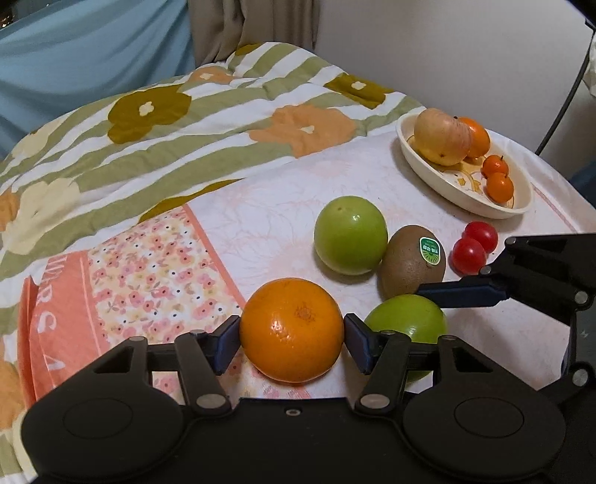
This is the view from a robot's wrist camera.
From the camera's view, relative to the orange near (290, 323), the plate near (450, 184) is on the right.
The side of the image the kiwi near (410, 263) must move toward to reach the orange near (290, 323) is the left.
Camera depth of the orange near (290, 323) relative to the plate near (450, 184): closer.
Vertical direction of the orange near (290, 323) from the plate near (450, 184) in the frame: down
